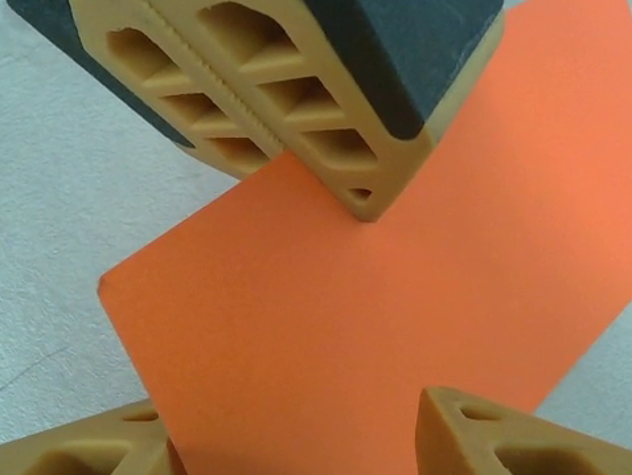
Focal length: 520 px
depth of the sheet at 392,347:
10 cm.
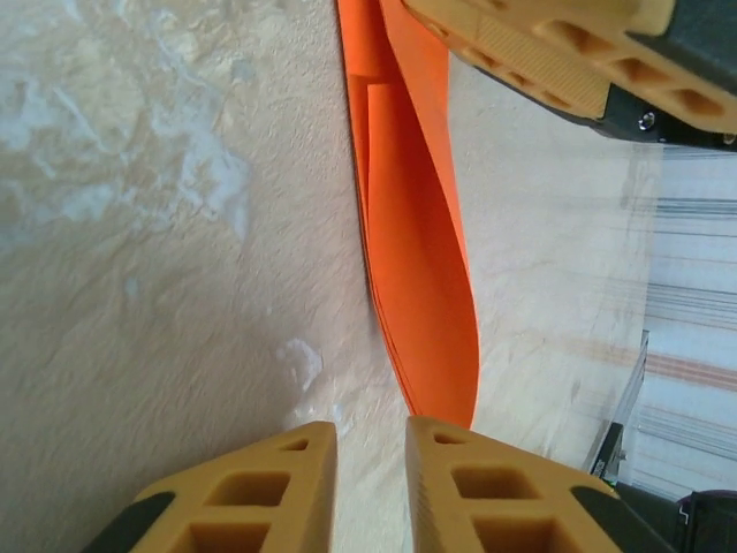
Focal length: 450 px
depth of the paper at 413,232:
11 cm.
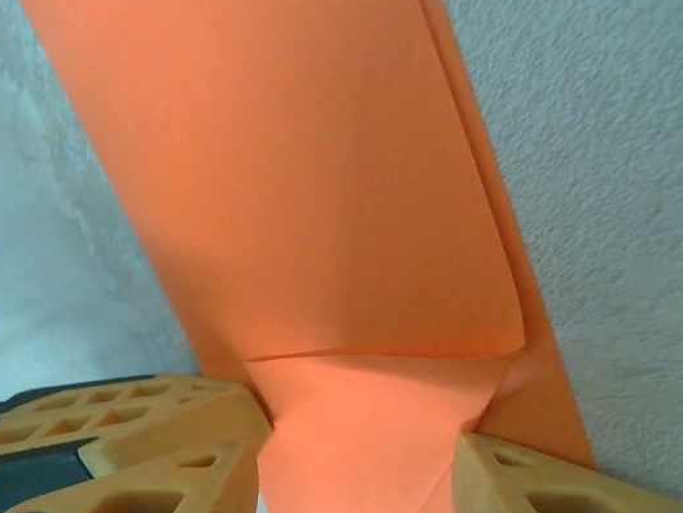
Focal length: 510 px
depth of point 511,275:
7 cm.
